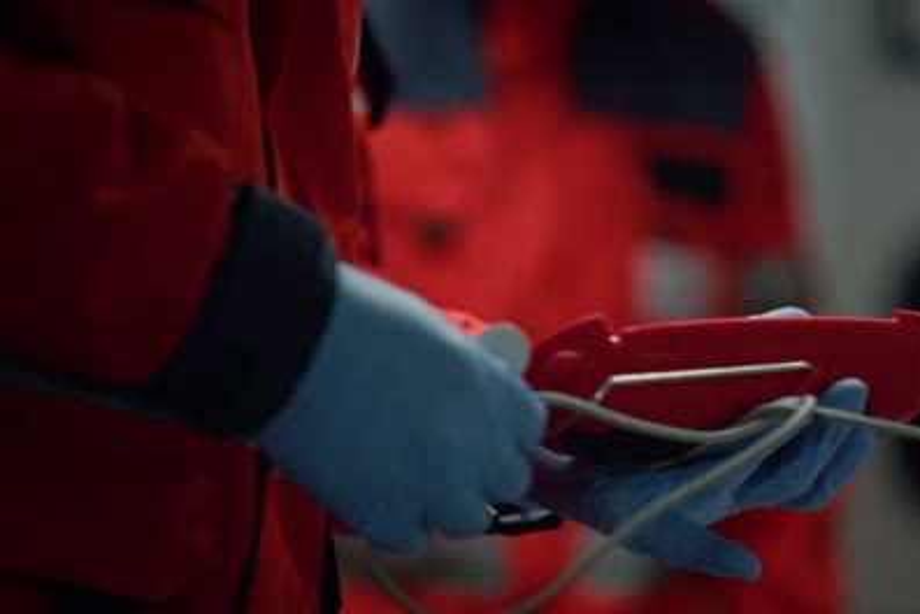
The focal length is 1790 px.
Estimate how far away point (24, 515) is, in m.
0.662
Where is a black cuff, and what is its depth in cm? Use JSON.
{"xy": [252, 322], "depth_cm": 62.6}
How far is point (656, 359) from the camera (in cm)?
71.1
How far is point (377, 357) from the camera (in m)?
0.654
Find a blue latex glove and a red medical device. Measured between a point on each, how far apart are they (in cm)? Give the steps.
Blue latex glove: at (735, 494), depth ~ 76.6 cm
Red medical device: at (735, 373), depth ~ 71.4 cm
Offset in the image plane ~ 5.4 cm
Depth offset = 76.6 - 71.4 = 5.2 cm
Distance = sqrt(offset in the image plane**2 + depth offset**2) = sqrt(5.4**2 + 5.2**2) = 7.5 cm
